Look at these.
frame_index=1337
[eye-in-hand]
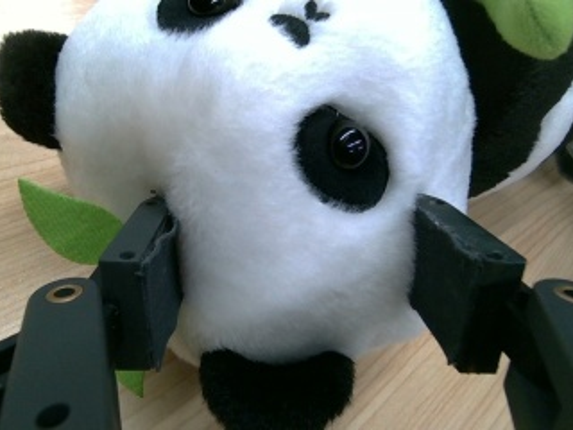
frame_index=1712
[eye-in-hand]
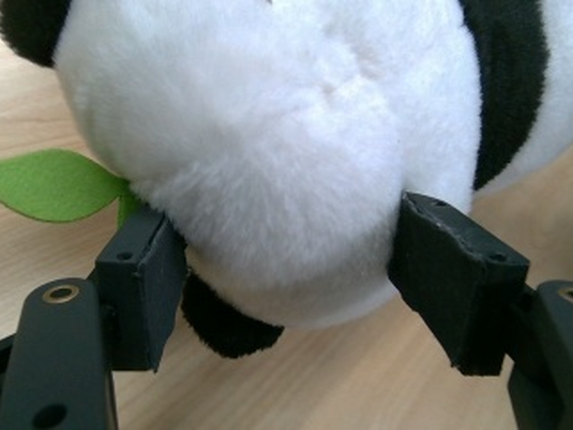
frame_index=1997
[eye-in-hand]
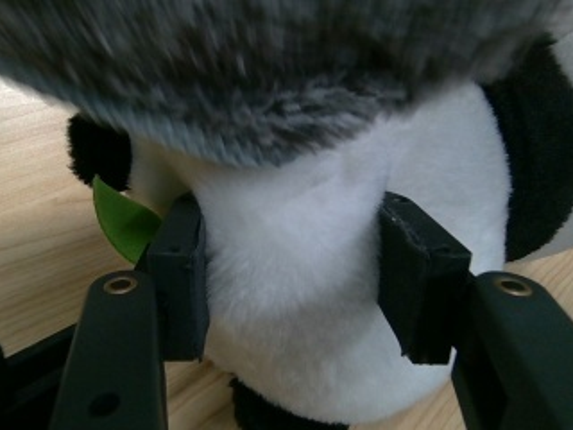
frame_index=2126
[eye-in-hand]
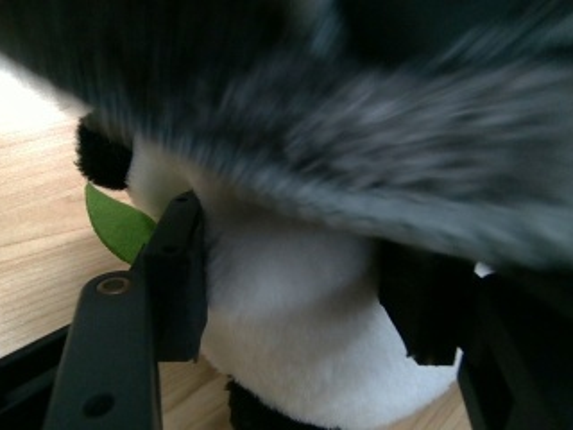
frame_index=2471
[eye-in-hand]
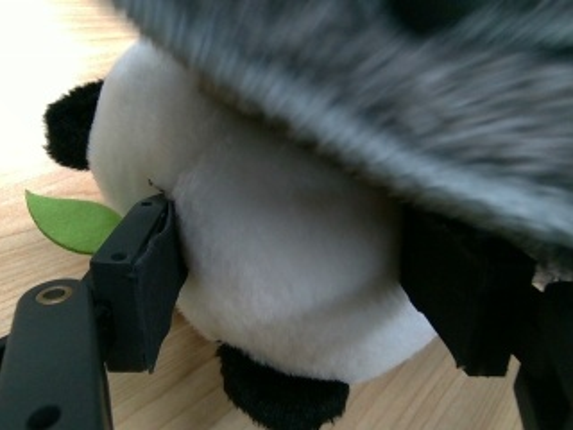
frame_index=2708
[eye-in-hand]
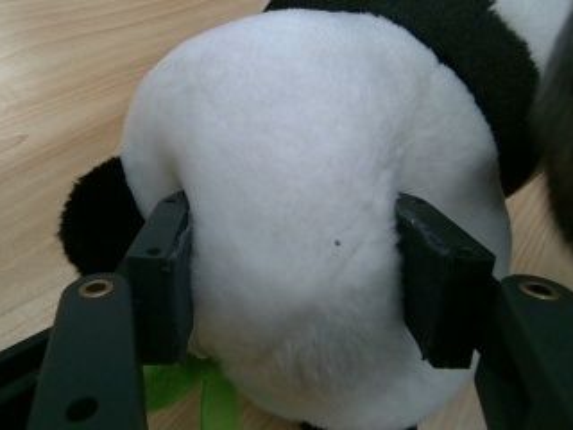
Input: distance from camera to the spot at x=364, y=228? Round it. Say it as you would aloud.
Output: Nine centimetres.
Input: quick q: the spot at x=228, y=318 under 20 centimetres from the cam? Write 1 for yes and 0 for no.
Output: 1
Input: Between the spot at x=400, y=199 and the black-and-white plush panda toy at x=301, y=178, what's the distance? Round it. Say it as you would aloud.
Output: Three centimetres.
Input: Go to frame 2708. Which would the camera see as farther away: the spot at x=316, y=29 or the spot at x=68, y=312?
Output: The spot at x=316, y=29.
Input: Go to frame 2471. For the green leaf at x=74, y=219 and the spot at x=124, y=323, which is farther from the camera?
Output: The green leaf at x=74, y=219.
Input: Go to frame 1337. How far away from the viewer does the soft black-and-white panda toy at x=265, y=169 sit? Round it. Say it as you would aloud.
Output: Eight centimetres.
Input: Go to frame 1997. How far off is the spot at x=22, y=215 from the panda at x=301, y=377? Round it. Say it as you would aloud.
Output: Thirteen centimetres.
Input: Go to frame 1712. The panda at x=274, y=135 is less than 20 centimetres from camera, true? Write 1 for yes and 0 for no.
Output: 1
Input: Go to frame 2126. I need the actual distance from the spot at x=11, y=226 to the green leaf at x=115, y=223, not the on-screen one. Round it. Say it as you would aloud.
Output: Seven centimetres.
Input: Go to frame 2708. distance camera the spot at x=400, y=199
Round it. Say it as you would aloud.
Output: Nine centimetres.
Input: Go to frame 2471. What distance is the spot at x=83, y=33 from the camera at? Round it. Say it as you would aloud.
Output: Twenty-four centimetres.
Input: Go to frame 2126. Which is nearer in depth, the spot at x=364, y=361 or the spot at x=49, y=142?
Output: The spot at x=364, y=361.
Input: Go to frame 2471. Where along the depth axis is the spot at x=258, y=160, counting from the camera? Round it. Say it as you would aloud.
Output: Eight centimetres.
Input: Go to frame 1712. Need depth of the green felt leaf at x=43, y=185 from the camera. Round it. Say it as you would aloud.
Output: Fifteen centimetres.
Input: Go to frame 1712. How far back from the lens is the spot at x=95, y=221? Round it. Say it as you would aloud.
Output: Sixteen centimetres.
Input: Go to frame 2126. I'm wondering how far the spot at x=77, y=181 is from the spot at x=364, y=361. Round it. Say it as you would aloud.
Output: Fifteen centimetres.
